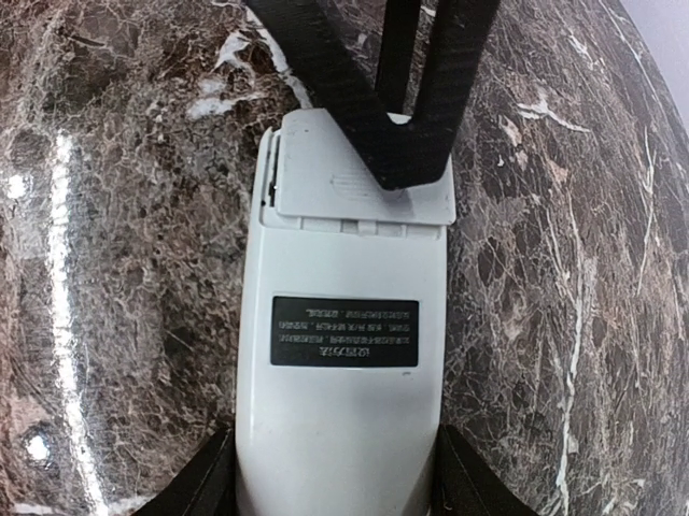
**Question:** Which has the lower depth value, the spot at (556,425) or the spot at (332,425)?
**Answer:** the spot at (332,425)

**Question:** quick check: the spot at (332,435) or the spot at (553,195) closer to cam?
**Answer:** the spot at (332,435)

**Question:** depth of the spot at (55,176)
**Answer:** 9.3 centimetres

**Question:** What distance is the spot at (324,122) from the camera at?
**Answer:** 9.8 centimetres

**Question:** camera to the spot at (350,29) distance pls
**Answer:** 13.9 centimetres

